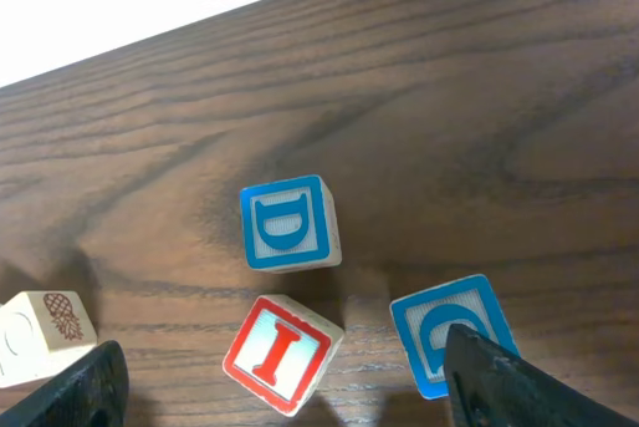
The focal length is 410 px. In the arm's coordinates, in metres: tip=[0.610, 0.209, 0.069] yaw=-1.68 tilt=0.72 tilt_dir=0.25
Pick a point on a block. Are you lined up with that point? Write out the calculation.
Block: pixel (286, 341)
Spot straight below the gripper: (309, 357)
Gap right in the picture: about -0.008 m
Gap up in the picture: about 0.004 m
Picture right, in the arm's axes = (cos(yaw), sin(yaw)) = (cos(-1.68), sin(-1.68)) = (-0.109, -0.994)
Picture up, in the arm's axes = (-sin(yaw), cos(yaw)) = (0.994, -0.109)
Move = gap right * picture right + gap up * picture up = -0.008 * (-0.109, -0.994) + 0.004 * (0.994, -0.109) = (0.005, 0.008) m
Goal = tip + move = (0.610, 0.209) + (0.005, 0.008) = (0.615, 0.217) m
Distance to move = sqrt(0.005^2 + 0.008^2) = 0.009 m
Lined up (within 0.02 m)? 0.009 < 0.02, so yes
